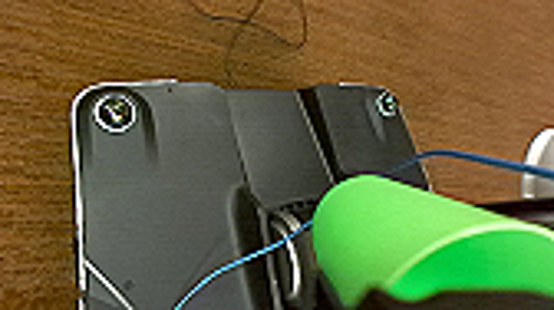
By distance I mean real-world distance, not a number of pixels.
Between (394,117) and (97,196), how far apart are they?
1.927 ft

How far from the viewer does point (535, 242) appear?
140mm

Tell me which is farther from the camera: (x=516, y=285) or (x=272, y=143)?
(x=272, y=143)

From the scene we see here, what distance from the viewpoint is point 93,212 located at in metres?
0.38

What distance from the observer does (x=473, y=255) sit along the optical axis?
173 mm

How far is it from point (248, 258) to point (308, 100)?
35.3cm

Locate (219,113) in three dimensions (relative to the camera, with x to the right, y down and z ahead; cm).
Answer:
(-9.3, -6.7, 48.5)

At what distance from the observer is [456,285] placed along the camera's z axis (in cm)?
18.0

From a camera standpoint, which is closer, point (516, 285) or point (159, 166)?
point (516, 285)

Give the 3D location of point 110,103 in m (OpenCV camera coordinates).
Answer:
(-0.234, -0.072, 0.421)

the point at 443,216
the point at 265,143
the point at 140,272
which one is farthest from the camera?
the point at 265,143

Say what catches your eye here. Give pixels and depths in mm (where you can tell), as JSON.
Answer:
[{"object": "thin blue cable", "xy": [239, 262]}, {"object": "green bowl", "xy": [413, 239], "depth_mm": 131}]

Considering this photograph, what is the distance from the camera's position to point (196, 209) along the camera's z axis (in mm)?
420

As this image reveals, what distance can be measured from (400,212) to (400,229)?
0.037 feet

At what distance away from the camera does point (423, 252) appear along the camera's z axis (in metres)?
0.12

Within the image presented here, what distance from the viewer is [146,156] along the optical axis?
0.42 metres

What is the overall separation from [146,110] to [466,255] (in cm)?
42.1

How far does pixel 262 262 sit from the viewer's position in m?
0.40
